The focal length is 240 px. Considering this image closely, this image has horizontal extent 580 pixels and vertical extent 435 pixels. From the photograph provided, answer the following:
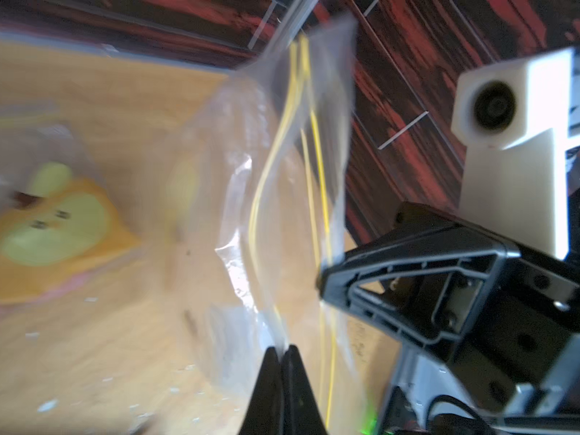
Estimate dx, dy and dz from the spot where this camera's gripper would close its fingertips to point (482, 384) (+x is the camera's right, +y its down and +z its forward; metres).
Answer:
(0.097, 0.024, 0.026)

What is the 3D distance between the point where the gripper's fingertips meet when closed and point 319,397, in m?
0.322

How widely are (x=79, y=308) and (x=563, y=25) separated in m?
0.724

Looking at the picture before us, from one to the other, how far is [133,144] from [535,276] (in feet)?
1.370

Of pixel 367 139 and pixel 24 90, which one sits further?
pixel 367 139

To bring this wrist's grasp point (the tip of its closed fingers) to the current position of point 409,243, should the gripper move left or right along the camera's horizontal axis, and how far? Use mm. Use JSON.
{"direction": "right", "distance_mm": 66}

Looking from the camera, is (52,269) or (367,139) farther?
(367,139)

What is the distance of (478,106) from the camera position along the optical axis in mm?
120

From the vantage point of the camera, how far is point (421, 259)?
11.9 cm

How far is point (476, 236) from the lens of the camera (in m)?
0.125

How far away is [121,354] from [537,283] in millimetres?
320

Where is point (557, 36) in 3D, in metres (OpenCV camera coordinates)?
(0.403, -0.257, 0.392)

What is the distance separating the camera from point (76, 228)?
0.759 ft

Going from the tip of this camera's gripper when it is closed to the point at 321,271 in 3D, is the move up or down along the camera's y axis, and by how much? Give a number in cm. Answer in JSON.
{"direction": "up", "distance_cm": 2.6}

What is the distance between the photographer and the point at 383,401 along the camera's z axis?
0.445 meters

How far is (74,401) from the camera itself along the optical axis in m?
0.199

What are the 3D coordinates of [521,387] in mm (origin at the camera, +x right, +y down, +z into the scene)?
(100, 69, 110)

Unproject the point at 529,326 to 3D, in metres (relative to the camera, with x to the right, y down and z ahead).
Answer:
(0.106, 0.045, 0.113)

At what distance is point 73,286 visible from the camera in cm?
23.0

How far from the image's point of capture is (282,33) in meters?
0.602

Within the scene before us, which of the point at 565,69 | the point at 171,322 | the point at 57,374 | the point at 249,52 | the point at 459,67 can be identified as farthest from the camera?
the point at 249,52

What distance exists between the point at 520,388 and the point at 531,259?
5.3 centimetres

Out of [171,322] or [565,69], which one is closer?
[565,69]

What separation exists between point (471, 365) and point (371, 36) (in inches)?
22.75

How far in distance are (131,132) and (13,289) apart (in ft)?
0.765

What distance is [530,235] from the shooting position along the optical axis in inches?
4.81

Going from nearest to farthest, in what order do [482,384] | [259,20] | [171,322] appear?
[482,384]
[171,322]
[259,20]
